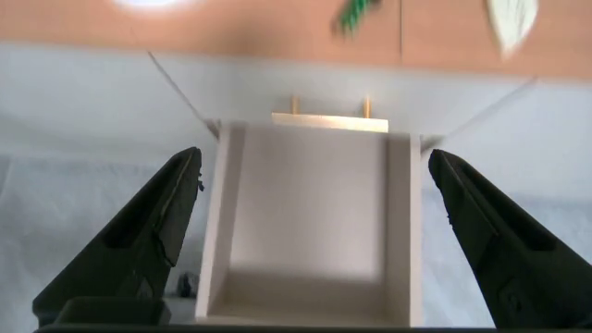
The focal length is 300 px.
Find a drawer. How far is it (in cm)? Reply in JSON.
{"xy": [311, 263], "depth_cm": 59.5}
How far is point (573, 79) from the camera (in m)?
0.269
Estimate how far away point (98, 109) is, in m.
0.419
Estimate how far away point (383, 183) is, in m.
0.613
